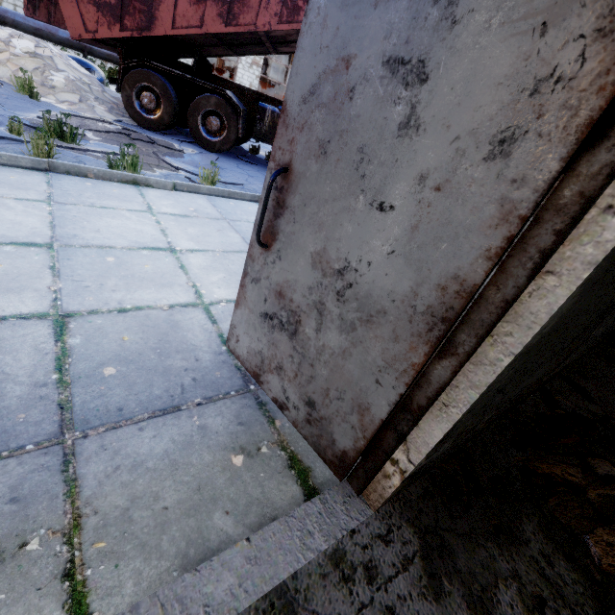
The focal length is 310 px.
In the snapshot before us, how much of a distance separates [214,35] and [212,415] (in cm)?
870

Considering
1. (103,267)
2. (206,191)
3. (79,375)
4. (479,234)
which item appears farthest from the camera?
(206,191)

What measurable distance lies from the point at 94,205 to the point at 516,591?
482 centimetres

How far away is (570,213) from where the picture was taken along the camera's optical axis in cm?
85

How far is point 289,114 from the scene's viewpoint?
1433mm

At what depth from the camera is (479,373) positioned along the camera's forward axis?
111cm

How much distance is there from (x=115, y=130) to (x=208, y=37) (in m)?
3.16

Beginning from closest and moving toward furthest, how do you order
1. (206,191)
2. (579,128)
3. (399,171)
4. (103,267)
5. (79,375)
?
(579,128) < (399,171) < (79,375) < (103,267) < (206,191)

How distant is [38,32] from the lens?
475 inches

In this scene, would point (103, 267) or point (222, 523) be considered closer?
point (222, 523)

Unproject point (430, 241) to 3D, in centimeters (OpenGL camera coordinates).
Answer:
(44, 23, -110)

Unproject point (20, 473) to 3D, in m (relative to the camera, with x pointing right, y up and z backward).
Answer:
(-1.24, -0.72, -1.33)

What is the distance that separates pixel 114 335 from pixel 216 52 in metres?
10.1

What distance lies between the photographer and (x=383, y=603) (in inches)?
50.1

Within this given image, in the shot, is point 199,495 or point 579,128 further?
point 199,495

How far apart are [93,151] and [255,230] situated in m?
5.06

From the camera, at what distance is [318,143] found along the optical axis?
4.43ft

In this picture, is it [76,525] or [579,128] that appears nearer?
[579,128]

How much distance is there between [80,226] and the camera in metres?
3.12

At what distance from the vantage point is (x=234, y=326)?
2.09 meters

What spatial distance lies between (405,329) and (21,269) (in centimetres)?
283

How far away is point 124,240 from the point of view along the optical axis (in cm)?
316

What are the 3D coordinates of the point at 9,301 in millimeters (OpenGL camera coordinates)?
(-1999, 42, -2061)
